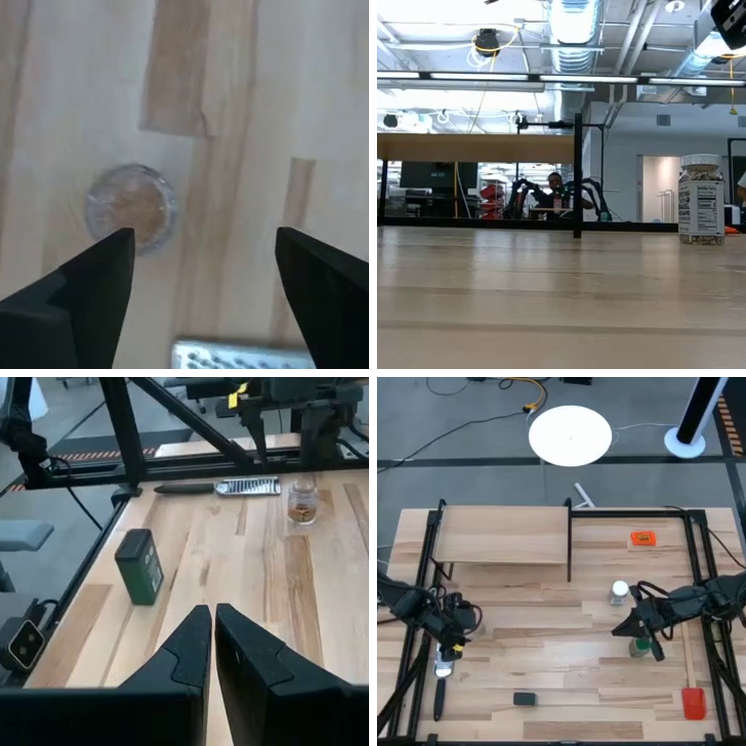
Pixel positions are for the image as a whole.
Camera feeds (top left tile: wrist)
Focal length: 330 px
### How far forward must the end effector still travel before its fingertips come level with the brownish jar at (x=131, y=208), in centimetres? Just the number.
7.6

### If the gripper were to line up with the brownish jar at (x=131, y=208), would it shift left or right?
left

